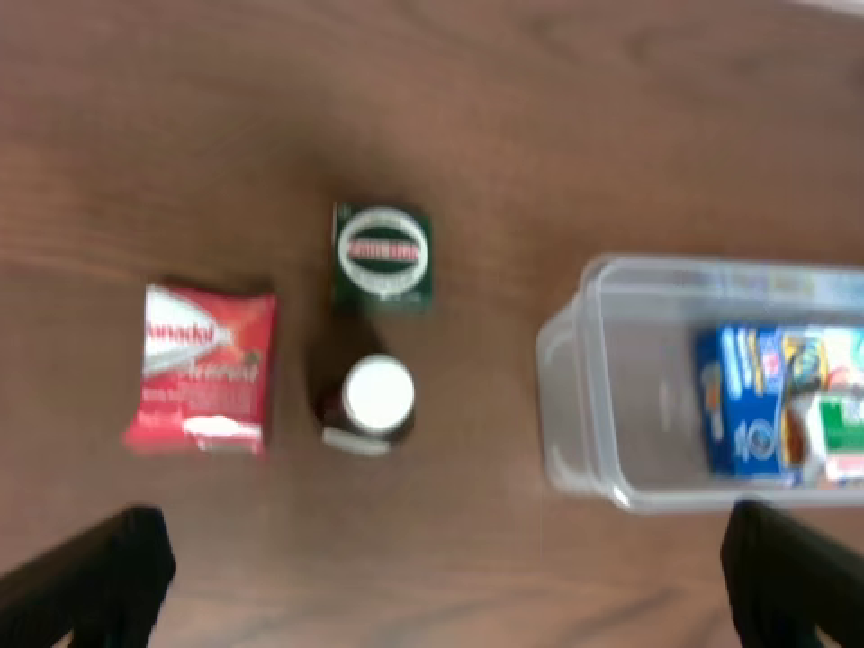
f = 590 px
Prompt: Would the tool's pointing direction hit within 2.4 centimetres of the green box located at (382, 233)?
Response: no

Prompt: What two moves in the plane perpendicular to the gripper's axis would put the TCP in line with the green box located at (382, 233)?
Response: left 3.2 centimetres, down 3.9 centimetres

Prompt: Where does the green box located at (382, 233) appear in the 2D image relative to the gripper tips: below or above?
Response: above

